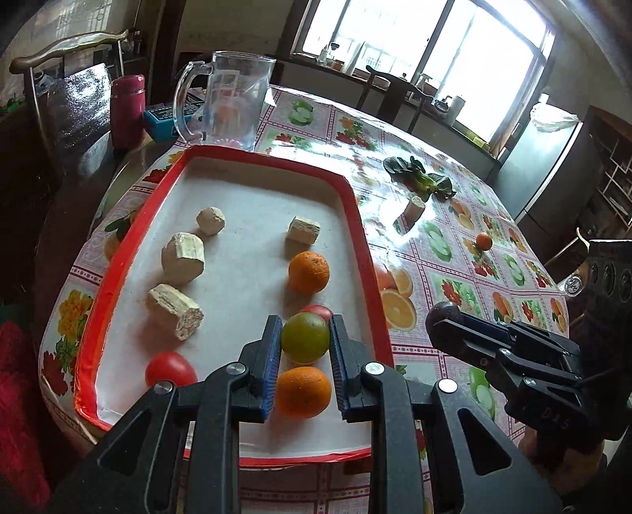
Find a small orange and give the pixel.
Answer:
(484, 241)

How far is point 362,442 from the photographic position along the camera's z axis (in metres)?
0.135

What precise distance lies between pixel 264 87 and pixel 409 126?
1.440m

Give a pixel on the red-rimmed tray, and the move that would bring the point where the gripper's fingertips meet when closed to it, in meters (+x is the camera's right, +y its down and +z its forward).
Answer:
(358, 221), offset (0.058, -0.076, 0.122)

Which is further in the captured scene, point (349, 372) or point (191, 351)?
point (191, 351)

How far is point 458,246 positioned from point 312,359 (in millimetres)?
364

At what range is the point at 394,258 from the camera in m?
0.274

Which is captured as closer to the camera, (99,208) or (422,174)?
(99,208)

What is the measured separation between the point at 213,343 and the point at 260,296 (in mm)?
55

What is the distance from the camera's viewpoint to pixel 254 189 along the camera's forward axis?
27.4cm

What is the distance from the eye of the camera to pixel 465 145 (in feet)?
4.469

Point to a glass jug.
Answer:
(233,106)

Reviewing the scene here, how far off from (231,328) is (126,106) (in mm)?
401

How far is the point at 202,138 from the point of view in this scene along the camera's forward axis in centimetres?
26.8

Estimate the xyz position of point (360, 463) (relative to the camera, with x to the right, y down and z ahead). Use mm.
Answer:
(40, 145, 125)

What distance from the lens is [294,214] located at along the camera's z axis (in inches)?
10.48

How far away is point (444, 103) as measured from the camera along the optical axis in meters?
1.241

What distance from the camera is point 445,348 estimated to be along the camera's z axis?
0.120m

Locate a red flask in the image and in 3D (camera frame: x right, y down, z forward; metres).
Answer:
[127, 109], at (-0.295, -0.251, 0.267)

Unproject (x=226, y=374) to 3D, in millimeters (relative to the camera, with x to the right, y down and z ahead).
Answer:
(-27, 40, 75)

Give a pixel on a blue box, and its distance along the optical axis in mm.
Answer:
(164, 122), 280 mm

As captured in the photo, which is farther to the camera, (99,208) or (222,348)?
(99,208)
